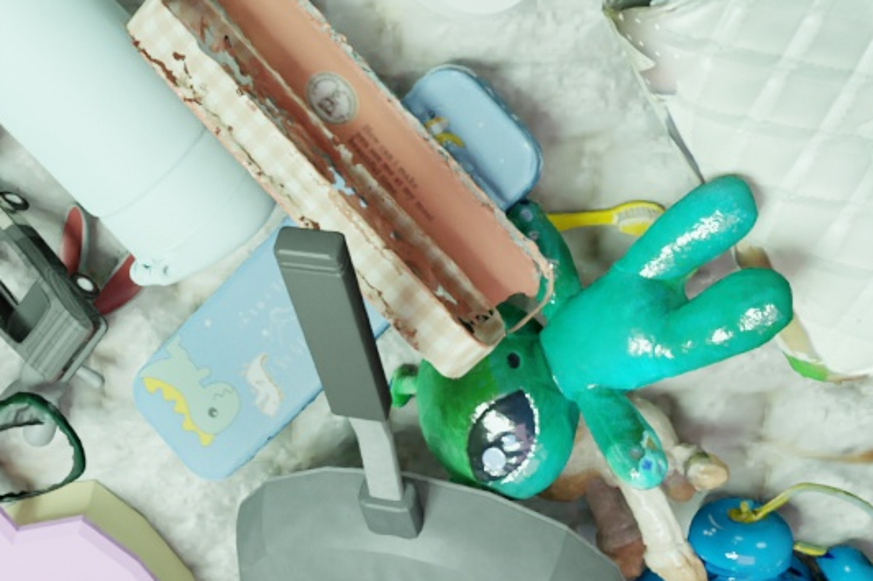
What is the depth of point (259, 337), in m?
0.606
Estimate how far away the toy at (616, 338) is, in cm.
60.6
